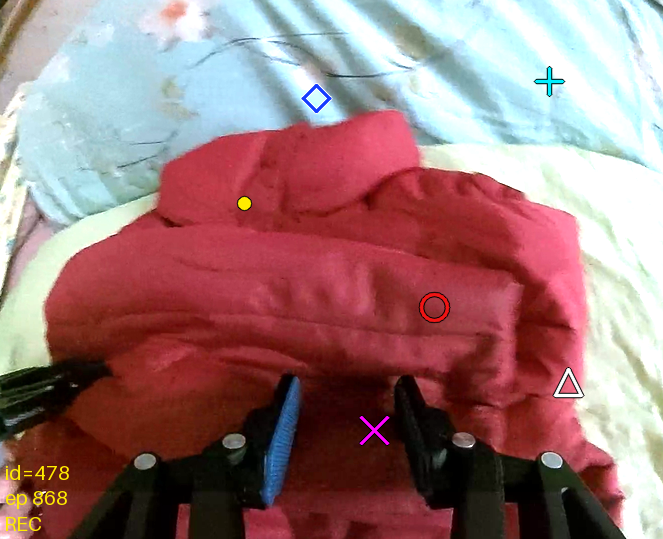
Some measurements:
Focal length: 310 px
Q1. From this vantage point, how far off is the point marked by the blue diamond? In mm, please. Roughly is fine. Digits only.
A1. 286

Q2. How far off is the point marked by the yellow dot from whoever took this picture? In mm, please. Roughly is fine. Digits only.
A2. 254

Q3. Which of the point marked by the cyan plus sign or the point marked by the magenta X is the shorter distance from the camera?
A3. point marked by the magenta X

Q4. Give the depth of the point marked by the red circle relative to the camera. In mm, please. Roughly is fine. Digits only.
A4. 120

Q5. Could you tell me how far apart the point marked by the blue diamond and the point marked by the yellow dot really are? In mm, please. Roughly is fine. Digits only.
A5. 139

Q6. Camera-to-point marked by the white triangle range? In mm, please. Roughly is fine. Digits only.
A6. 105

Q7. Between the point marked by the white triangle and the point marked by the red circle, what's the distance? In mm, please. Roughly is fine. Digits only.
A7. 79

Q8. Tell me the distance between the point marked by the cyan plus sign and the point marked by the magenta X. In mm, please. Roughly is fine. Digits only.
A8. 340

